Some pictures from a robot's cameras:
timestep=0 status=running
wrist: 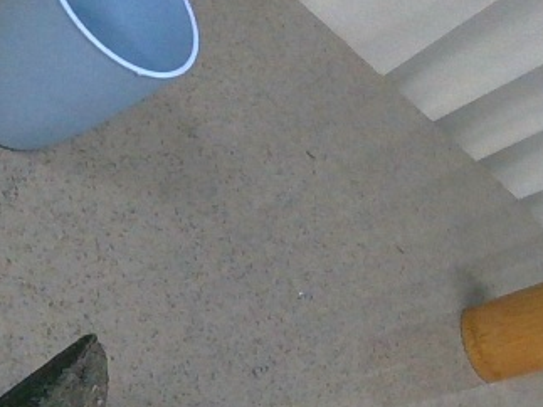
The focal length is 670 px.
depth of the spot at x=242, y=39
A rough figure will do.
560 mm.

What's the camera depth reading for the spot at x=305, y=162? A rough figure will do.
556 mm.

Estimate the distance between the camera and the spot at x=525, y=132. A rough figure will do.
809 mm.

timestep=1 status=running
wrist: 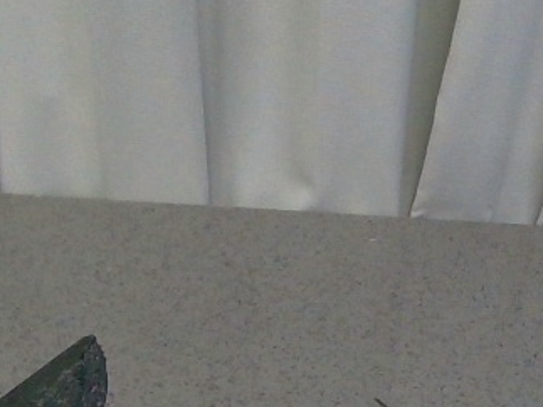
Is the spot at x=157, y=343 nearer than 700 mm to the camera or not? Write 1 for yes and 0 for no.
1

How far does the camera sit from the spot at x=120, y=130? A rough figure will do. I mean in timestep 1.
624 mm.

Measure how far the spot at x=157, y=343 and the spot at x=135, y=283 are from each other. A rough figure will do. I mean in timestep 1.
76 mm.

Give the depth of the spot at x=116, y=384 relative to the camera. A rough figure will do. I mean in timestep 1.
461 mm.

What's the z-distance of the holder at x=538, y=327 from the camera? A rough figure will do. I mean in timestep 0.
586 mm.

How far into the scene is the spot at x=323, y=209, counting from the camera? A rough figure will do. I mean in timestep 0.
549 mm.

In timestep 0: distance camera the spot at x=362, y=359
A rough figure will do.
502 mm.

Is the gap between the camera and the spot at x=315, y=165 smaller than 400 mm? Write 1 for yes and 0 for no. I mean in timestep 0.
0

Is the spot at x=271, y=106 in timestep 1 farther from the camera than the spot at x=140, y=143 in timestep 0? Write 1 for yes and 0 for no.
1

